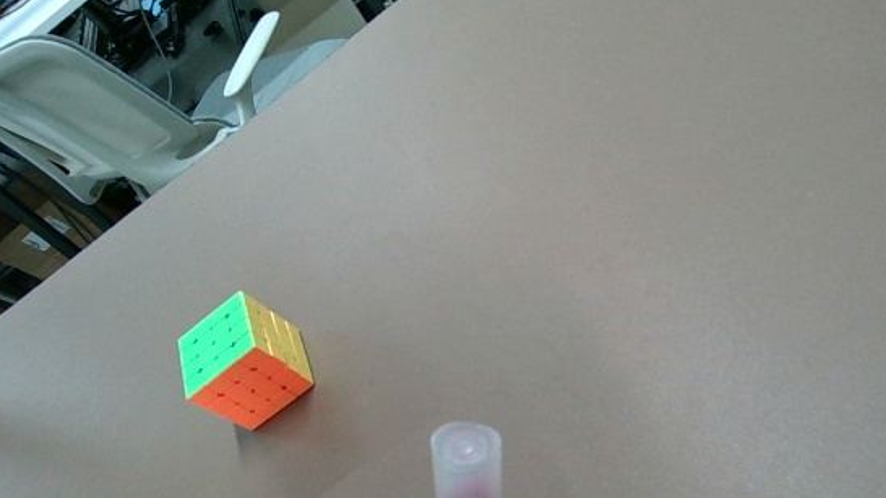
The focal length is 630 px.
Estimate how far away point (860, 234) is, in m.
0.319
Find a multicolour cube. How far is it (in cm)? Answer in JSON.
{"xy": [242, 356], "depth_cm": 39.8}
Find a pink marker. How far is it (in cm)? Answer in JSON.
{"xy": [466, 450], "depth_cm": 14.1}
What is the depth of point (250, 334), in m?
0.405
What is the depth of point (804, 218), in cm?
33.7
